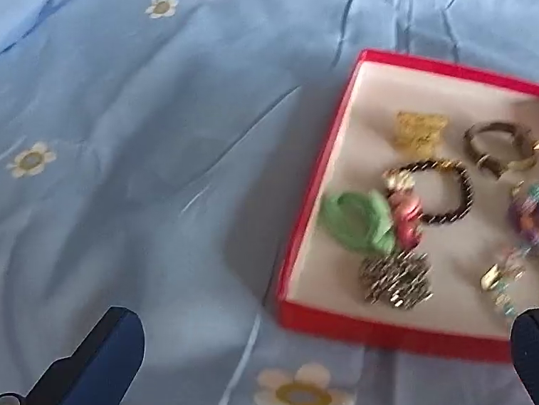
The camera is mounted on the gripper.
Seen from the camera, which is farther off, the blue flowered sheet at pixel (99,2) or the gold brooch at pixel (419,129)? Tell me briefly. Answer: I'd go with the blue flowered sheet.
Is the gold brooch at pixel (419,129) small enough across to fit a 0.7 inches opening? Write 1 for yes and 0 for no. Answer: 0
Report the depth value at the red tray at pixel (320,181). Use inches. A rough figure will do. Tell me briefly. Answer: The depth is 11 inches.
how far the gold brooch at pixel (419,129) from the red tray at pixel (320,181)
Use inches. A rough figure will do. Tell me briefly. Answer: The distance is about 4 inches.
